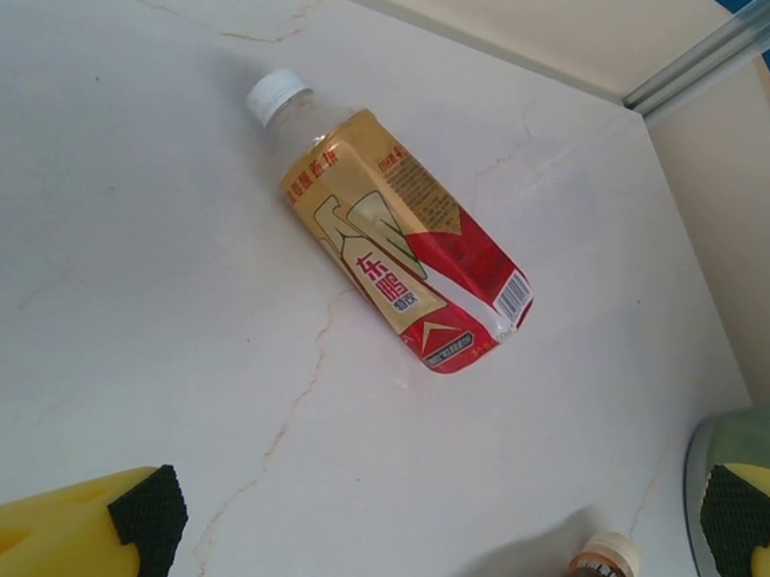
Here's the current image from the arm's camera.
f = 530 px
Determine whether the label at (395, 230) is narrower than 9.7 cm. Yep
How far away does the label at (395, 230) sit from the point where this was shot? ~25.8 cm
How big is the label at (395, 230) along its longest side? ~13.1 cm
